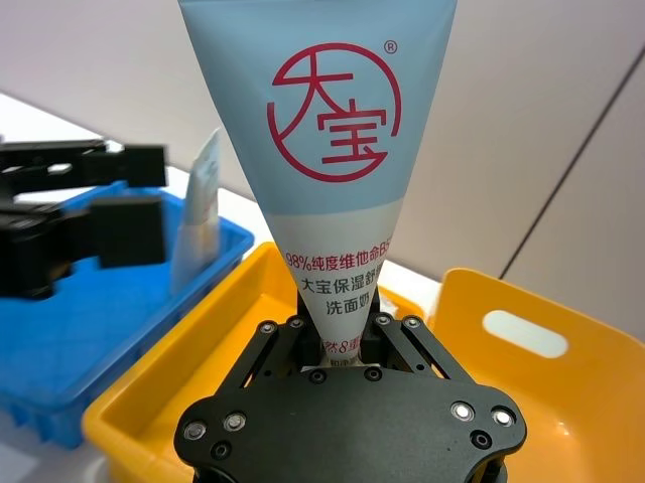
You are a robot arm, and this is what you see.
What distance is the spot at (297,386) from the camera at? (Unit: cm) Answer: 11.7 centimetres
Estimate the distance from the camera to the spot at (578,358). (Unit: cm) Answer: 38.6 centimetres
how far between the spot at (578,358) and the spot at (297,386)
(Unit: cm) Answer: 38.0 centimetres
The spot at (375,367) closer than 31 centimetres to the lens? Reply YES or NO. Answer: YES
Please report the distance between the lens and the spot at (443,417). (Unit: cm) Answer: 10.6 centimetres
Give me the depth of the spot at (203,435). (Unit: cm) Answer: 10.4 centimetres
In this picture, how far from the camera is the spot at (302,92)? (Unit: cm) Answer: 10.4 centimetres
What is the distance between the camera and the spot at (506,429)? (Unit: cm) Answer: 10.4 centimetres
